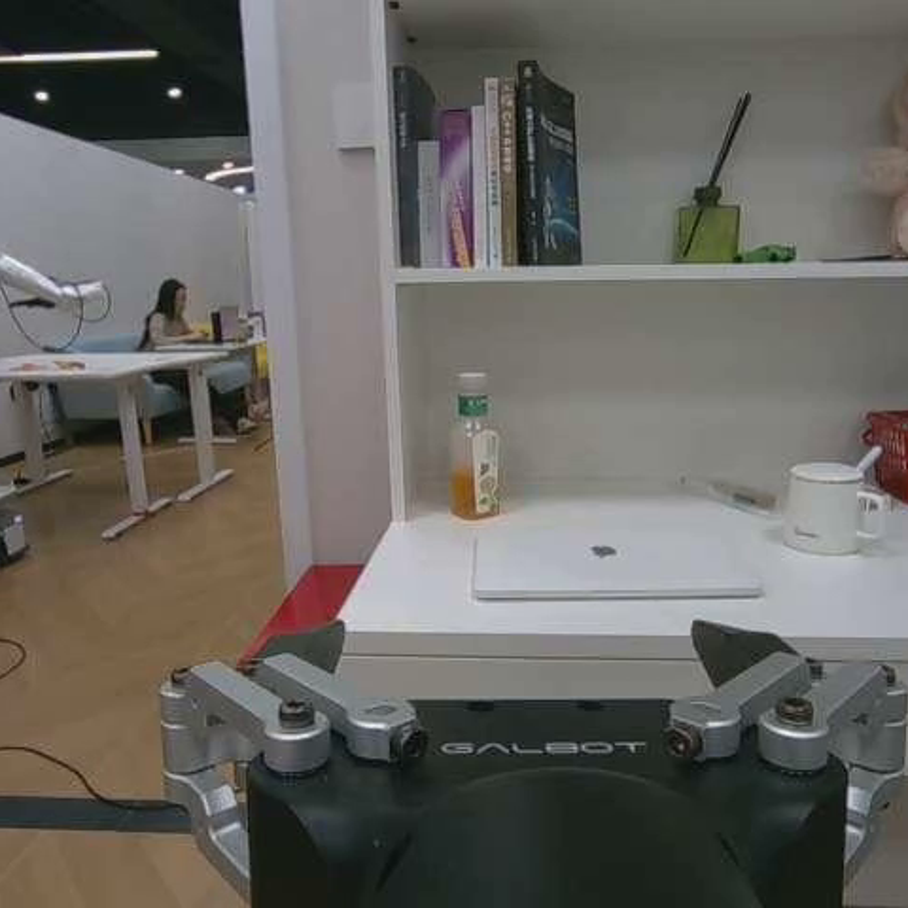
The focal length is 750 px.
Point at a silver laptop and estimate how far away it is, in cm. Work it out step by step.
Position in the image: (568, 562)
Edges: (473, 563), (740, 563)
Size in the image = 740 - 473 = 267 px
Real size ≈ 30.6 cm
Depth = focal length * real size / size in the image = 750 * 30.6 / 267 = 86.0 cm
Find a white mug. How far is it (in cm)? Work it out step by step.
Position in the image: (833, 515)
Edges: (835, 464), (835, 553)
Size in the image = 553 - 464 = 89 px
Real size ≈ 10.8 cm
Depth = focal length * real size / size in the image = 750 * 10.8 / 89 = 91.0 cm
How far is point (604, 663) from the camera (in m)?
0.711
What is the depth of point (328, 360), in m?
1.249
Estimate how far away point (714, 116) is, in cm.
111.7
